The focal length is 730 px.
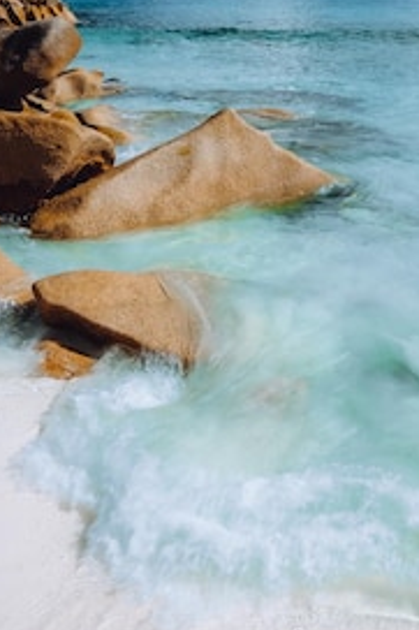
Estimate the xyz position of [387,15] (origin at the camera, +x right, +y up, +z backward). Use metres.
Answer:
(11.96, 20.19, -47.06)

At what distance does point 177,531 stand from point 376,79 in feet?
52.9

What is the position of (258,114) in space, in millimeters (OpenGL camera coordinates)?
(826, 3420, -12126)

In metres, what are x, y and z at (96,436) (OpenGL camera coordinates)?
(-0.55, -0.59, -3.67)

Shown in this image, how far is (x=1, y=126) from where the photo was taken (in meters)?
6.54

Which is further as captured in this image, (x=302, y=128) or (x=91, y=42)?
(x=91, y=42)

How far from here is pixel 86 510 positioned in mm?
3236

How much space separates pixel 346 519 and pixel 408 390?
131cm

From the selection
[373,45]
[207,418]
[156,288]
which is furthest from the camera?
[373,45]

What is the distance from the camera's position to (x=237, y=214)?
691cm

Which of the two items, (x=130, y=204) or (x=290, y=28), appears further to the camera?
(x=290, y=28)

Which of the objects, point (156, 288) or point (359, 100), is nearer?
point (156, 288)

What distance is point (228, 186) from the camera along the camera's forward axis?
691cm

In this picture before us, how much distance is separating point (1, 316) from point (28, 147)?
2489 mm

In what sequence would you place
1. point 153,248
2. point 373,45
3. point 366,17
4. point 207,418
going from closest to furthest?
point 207,418 < point 153,248 < point 373,45 < point 366,17

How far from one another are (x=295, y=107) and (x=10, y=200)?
7.94m

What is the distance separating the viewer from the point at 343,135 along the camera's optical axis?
10.9 meters

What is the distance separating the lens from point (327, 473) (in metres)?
3.41

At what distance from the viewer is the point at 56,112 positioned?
33.3 ft

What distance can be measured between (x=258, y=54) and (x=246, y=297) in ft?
68.4

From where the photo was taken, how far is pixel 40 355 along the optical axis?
4306mm

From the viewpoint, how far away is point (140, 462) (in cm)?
349

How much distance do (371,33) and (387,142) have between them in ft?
78.0
